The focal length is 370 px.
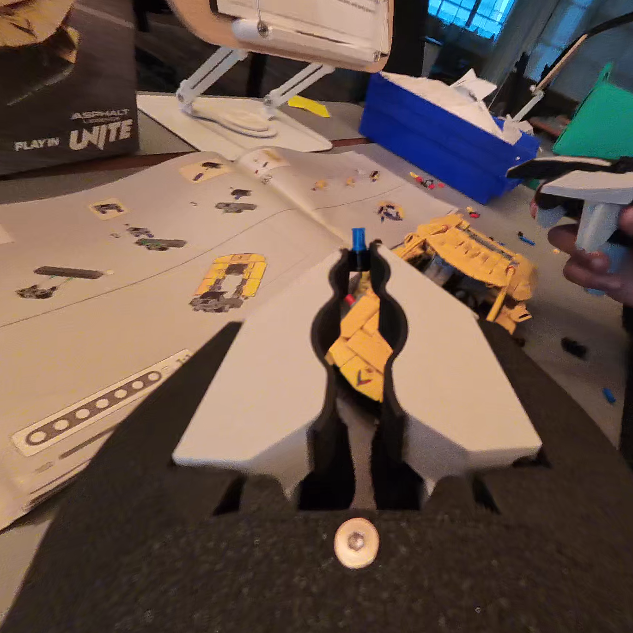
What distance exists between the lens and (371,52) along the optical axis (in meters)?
0.428

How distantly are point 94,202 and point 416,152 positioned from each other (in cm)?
48.9

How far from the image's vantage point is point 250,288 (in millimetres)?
267

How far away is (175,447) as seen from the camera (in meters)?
0.072

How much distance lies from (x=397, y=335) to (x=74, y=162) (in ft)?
1.132

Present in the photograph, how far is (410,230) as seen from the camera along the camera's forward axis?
1.356 feet

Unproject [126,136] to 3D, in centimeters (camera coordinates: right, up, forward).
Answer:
(-16.7, 16.4, 34.7)

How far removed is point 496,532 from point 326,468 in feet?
0.512

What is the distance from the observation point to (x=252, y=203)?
0.316 metres

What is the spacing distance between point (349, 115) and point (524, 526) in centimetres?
80.2

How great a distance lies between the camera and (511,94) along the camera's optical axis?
8.170 ft

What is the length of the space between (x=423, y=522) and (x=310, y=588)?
1.7 cm

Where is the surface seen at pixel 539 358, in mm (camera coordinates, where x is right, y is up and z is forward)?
(203, -37, 315)

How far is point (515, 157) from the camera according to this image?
0.495 meters

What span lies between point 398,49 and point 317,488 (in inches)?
63.77

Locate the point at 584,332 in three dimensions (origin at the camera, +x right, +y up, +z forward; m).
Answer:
(0.290, -0.017, 0.368)

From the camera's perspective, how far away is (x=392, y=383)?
3.07 inches

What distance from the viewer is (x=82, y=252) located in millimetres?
256
